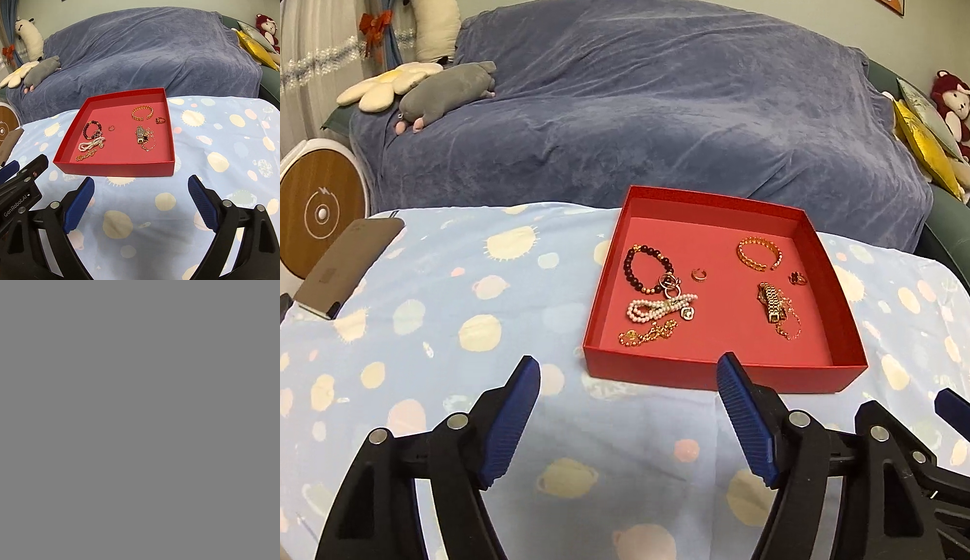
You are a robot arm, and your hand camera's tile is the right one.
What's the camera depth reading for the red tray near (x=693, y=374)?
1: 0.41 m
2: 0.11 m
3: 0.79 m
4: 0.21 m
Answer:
4: 0.21 m
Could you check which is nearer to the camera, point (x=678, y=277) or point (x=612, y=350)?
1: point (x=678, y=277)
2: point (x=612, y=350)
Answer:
2: point (x=612, y=350)
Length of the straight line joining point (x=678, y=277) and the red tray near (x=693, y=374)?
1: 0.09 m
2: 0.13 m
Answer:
2: 0.13 m
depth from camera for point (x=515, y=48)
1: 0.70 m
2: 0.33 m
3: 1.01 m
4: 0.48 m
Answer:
3: 1.01 m
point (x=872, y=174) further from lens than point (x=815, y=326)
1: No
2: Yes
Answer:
2: Yes
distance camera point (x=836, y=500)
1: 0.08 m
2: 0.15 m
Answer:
2: 0.15 m
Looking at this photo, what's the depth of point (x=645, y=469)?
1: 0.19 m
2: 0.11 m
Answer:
1: 0.19 m
